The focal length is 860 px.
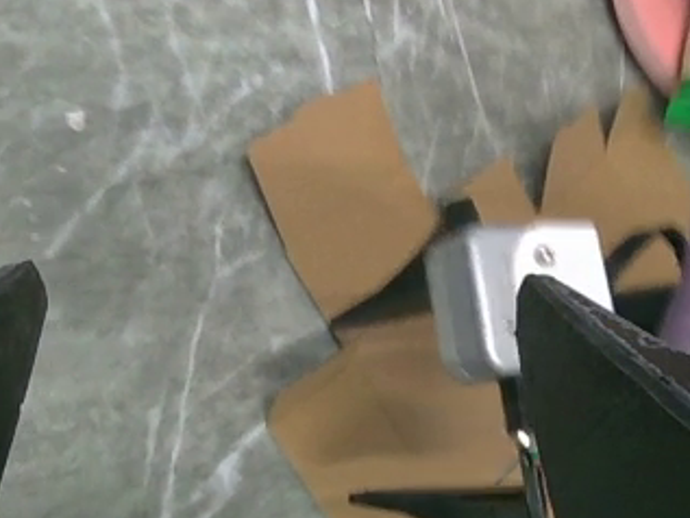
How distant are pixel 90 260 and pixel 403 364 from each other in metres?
0.18

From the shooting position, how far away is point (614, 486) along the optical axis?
0.10 m

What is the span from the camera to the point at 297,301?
1.454 feet

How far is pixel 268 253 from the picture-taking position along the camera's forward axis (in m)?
0.44

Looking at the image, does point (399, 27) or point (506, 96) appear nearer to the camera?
point (399, 27)

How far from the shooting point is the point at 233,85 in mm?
449

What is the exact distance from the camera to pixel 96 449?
1.237 ft

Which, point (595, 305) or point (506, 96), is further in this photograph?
point (506, 96)

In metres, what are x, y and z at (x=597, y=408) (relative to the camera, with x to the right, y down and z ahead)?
(0.031, 0.018, 0.110)

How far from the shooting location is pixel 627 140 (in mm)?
606

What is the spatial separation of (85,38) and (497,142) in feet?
0.86

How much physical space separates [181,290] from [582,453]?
0.32 metres

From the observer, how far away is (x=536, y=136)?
22.04 inches

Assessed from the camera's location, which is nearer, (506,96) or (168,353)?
(168,353)

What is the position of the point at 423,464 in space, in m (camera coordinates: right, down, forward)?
(0.041, 0.108, 0.463)

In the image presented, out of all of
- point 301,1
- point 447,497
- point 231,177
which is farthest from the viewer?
point 301,1

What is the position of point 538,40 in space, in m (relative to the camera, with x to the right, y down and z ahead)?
(0.133, -0.151, 0.581)

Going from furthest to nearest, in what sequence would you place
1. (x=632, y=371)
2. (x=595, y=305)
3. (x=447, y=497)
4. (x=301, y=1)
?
(x=301, y=1)
(x=447, y=497)
(x=595, y=305)
(x=632, y=371)

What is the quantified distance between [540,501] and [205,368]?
182 millimetres

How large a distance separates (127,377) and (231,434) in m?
0.06

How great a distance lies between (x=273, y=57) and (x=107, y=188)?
12.5 cm

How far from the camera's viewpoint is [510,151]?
21.42 inches

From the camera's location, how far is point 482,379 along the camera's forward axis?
0.24 m
